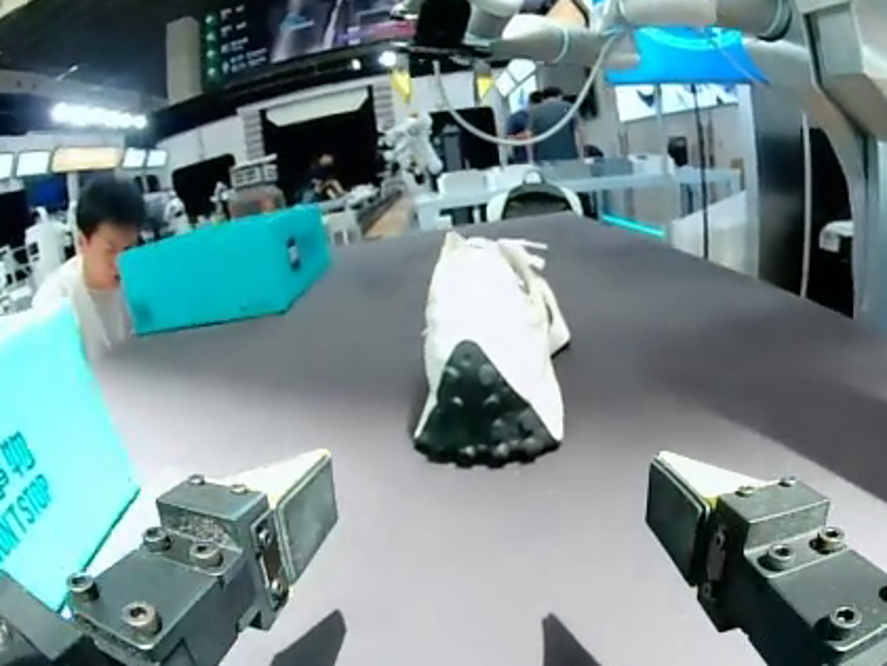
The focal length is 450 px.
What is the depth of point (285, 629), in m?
0.14
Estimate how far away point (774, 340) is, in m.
0.35
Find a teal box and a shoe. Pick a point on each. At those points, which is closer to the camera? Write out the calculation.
Teal box: pixel (243, 268), depth ~ 58.1 cm
Shoe: pixel (496, 327), depth ~ 24.9 cm
Compare the depths: 24.9 < 58.1
Closer: shoe
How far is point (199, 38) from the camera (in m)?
4.39
